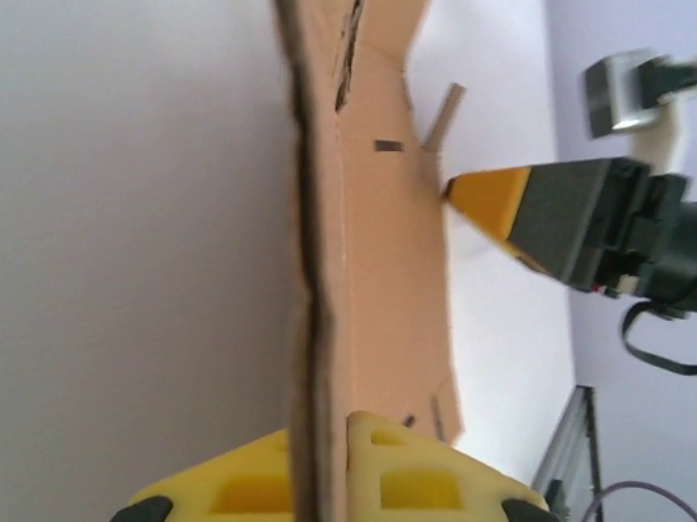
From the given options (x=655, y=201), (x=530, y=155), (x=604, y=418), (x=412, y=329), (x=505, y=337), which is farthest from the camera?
(x=604, y=418)

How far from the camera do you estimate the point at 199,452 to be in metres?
0.164

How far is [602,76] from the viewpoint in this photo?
0.274 metres

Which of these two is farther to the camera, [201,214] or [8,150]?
[201,214]

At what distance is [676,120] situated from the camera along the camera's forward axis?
0.883 feet

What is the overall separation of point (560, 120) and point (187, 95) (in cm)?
58.7

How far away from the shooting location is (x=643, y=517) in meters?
0.712

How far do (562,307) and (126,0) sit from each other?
23.76 inches

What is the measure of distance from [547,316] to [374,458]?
0.545 m

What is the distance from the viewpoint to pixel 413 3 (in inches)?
11.36

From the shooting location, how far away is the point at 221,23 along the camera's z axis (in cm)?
17.6

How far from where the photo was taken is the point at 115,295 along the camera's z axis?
0.462 feet

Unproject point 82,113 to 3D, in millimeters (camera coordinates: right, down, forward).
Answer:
(-71, -39, 134)

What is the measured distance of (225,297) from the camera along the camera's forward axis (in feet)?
0.574

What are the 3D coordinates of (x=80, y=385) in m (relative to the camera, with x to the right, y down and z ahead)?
(-0.070, 0.032, 0.132)

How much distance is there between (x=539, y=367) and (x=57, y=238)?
505mm

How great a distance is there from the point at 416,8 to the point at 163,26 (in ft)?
0.597

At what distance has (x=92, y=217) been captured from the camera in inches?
5.34

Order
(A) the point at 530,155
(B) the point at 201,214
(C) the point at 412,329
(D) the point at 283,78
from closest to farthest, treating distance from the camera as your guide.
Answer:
1. (B) the point at 201,214
2. (D) the point at 283,78
3. (C) the point at 412,329
4. (A) the point at 530,155

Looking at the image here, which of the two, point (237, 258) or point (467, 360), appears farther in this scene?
point (467, 360)

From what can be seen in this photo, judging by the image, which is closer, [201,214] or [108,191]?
[108,191]

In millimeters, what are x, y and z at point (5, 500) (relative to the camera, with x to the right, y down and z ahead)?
(-79, 55, 116)

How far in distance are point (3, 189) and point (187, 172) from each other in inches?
2.18
